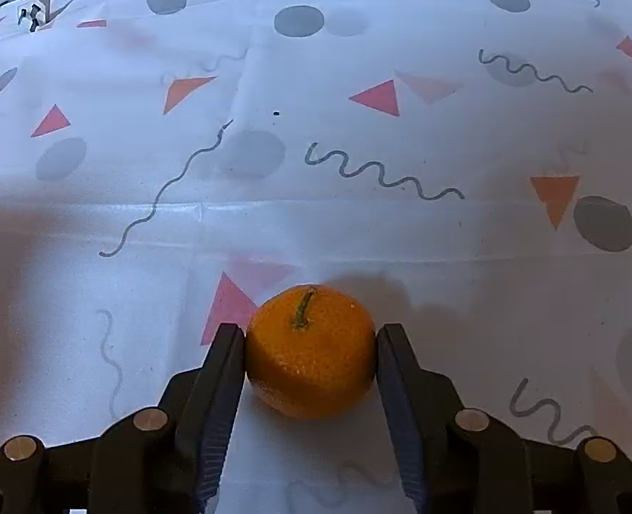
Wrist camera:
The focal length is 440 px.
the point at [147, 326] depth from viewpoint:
15.0cm
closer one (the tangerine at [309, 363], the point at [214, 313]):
the tangerine at [309, 363]
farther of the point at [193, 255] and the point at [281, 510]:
the point at [193, 255]
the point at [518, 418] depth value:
12.4cm
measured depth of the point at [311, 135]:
19.4cm
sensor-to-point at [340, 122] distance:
19.7cm
